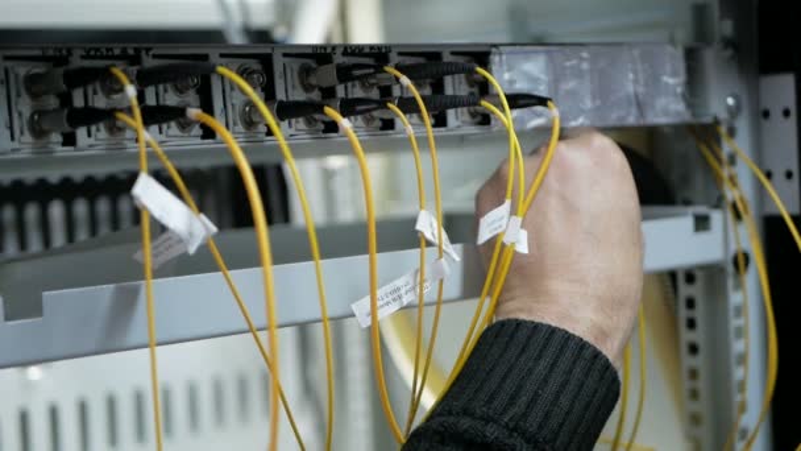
Input: Does the white label tag at (398,293) measure less than 3.1 centimetres from side to side?
Output: Yes.
Input: would the cable connector at (436,103) be more than 2 centimetres across
Output: No.
Input: How far does the cable connector at (436,103) lie from the point of view of this shot? Report lengths in centimetres.
Output: Approx. 73.2 centimetres.
Input: I'm trying to figure out if the plastic wrapped component at (597,83) or the white label tag at (398,293) is closer to the camera. Which?
Output: The white label tag.
Input: What's the physical length of the white label tag at (398,293)? Report lengths in centimetres.
Output: Approx. 5.4 centimetres.
